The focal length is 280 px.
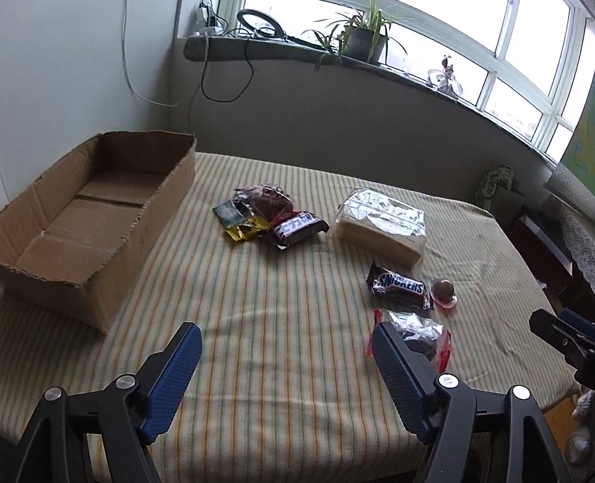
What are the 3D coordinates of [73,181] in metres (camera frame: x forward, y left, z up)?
(0.269, 0.292, 0.083)

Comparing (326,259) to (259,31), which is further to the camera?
(259,31)

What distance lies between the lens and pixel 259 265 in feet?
0.880

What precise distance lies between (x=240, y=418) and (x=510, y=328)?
1.125ft

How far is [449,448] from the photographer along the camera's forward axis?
4.4cm

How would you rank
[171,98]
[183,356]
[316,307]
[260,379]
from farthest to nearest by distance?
[171,98] → [316,307] → [260,379] → [183,356]

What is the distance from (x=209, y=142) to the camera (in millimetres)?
774

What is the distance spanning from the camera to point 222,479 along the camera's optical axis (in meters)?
0.123

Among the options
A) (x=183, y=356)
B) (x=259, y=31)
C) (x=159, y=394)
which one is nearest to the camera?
(x=159, y=394)

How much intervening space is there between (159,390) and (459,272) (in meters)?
0.376

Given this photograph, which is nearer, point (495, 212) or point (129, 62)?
point (129, 62)

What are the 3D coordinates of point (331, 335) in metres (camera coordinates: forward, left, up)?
(0.224, -0.029, -0.080)

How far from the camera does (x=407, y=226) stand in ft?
1.029

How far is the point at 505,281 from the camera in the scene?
13.58 inches

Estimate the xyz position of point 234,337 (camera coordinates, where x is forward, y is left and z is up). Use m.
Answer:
(0.203, 0.049, -0.075)

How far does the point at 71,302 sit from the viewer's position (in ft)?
0.461

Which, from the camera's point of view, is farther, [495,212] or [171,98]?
[495,212]

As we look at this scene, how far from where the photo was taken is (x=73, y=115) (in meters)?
0.297

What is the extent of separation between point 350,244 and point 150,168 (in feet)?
0.952

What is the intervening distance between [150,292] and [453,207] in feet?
1.705

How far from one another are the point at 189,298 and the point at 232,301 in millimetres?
37

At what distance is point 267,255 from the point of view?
28.3 cm

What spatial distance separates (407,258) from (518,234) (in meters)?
0.807
